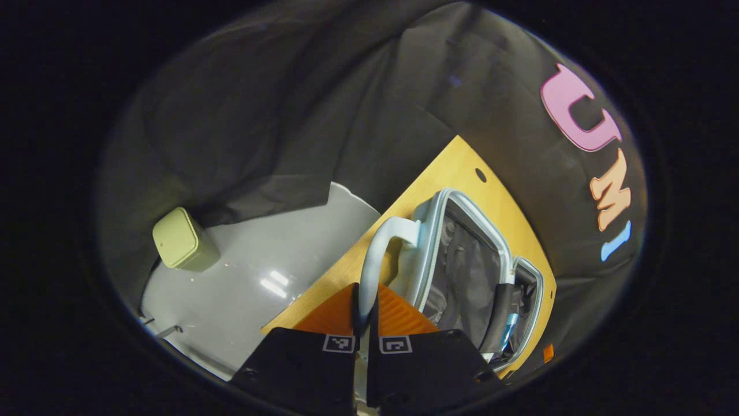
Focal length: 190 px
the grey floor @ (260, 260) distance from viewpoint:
30 inches
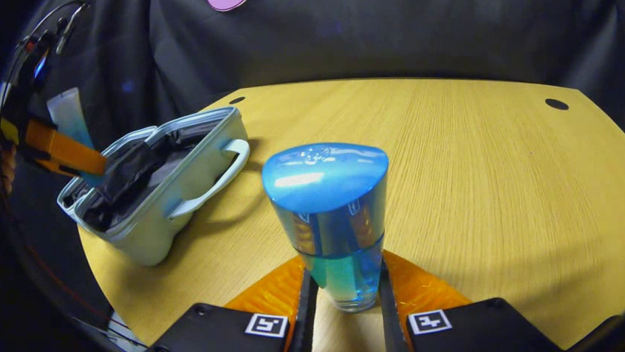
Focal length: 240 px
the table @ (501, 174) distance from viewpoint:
8 inches
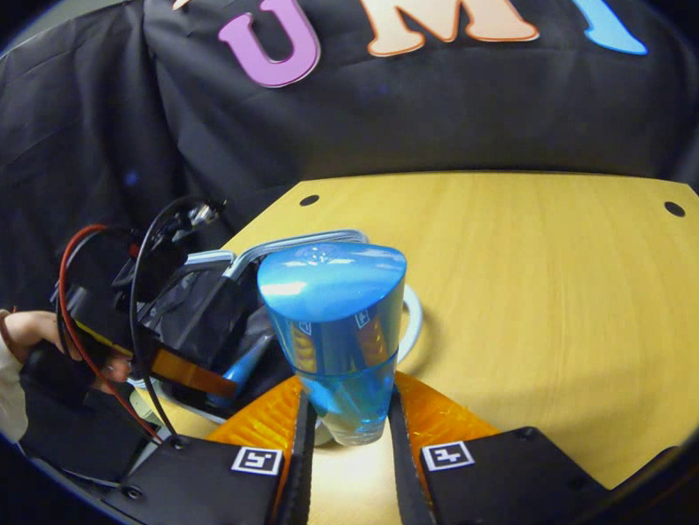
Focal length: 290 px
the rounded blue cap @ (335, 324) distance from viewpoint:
3 inches
